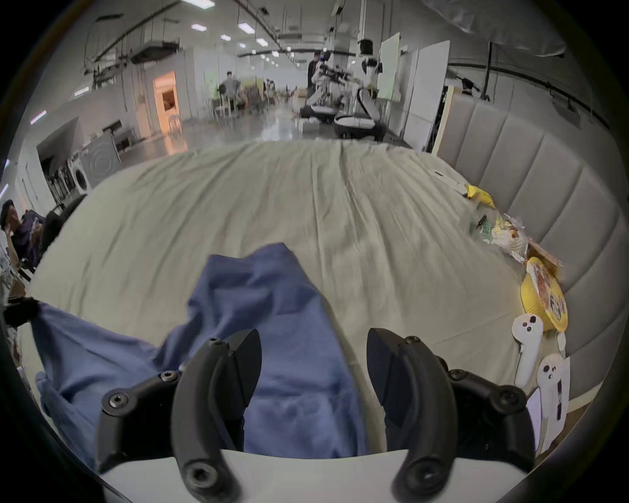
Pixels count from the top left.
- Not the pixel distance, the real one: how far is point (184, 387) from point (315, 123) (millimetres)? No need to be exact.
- ~3236 mm.
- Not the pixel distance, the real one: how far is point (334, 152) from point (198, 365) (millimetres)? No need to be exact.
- ~633 mm.
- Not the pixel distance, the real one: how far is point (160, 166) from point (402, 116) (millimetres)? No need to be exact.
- ~3422 mm.
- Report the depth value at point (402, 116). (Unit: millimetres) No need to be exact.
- ~2383 mm.
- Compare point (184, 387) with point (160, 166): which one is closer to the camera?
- Point (184, 387).
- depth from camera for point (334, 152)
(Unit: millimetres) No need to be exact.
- ~556 mm.
